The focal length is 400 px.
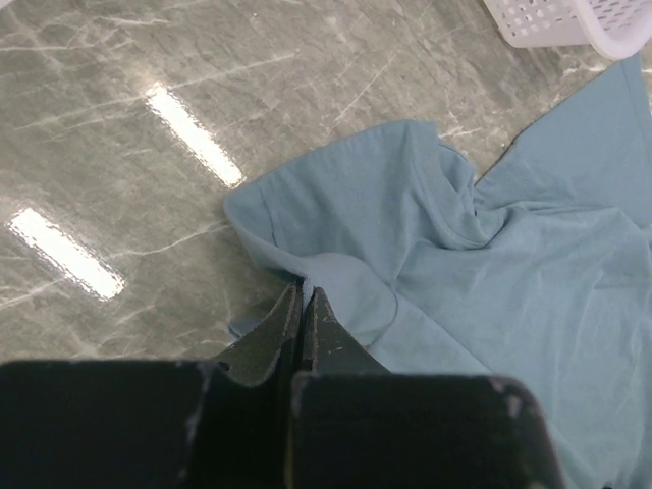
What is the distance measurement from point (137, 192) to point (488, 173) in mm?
313

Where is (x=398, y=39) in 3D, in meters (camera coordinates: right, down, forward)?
(0.064, -0.179, 0.341)

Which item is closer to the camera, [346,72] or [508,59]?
[346,72]

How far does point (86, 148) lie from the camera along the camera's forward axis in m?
0.267

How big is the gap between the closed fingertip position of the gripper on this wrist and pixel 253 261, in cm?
17.0

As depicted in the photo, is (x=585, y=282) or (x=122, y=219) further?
(x=585, y=282)

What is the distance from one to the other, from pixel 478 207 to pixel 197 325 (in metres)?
0.276

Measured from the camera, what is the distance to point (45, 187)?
0.261m

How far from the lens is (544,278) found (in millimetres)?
421

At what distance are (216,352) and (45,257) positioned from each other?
13.6 cm

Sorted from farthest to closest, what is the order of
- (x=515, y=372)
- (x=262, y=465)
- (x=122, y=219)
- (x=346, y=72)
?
(x=515, y=372), (x=346, y=72), (x=122, y=219), (x=262, y=465)

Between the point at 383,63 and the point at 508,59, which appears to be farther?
the point at 508,59

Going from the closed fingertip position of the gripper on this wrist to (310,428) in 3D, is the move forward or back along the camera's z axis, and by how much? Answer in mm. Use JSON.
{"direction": "back", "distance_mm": 118}

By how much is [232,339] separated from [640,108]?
522mm

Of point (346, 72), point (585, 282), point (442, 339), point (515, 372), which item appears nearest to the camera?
point (346, 72)

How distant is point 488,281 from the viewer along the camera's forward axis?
386mm

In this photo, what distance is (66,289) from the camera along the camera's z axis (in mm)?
271

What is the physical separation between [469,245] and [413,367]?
0.122 metres

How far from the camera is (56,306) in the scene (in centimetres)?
27.0

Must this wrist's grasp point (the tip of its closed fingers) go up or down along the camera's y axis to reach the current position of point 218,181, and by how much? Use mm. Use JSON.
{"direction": "up", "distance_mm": 67}

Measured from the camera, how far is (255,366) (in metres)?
0.077

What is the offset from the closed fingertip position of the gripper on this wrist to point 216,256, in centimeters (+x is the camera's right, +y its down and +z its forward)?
(-7.7, -1.1, 15.5)

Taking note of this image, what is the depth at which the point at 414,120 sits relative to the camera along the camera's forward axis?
347 mm

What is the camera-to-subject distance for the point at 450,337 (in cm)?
37.3

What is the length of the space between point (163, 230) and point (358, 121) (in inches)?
7.05

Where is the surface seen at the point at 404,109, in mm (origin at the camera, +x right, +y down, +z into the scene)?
(71, -121, 350)

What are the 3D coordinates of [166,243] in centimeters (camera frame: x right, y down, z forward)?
(-11.6, -0.2, 29.1)
